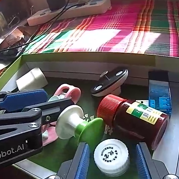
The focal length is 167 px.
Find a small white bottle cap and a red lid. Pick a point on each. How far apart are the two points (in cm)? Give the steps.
Small white bottle cap: pixel (112, 157), depth ~ 12.1 cm
Red lid: pixel (109, 108), depth ~ 13.8 cm
Difference across the image ~ 3.7 cm
Depth difference = 13.8 - 12.1 = 1.7 cm
Total distance = sqrt(difference across the image**2 + depth difference**2) = sqrt(3.7**2 + 1.7**2) = 4.1 cm
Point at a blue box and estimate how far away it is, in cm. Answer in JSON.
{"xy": [159, 93], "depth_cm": 15.5}
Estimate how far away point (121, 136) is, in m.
0.140
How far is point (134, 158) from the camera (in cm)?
13.5
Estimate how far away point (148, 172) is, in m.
0.083
